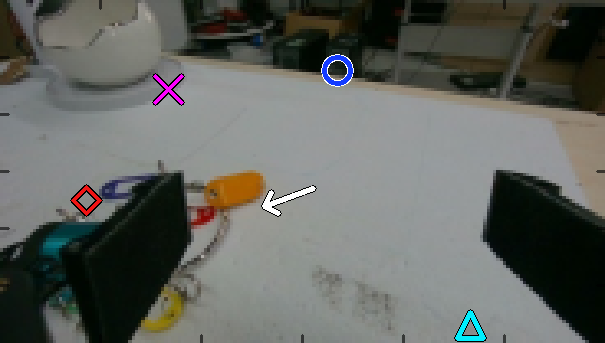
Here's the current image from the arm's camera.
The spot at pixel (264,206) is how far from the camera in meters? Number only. 0.236
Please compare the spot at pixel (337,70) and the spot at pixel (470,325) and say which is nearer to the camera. spot at pixel (470,325)
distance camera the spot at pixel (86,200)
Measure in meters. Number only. 0.243
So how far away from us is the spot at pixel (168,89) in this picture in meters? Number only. 0.404
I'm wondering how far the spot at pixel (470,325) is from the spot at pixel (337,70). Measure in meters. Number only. 1.702
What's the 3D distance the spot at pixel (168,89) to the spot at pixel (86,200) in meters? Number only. 0.208
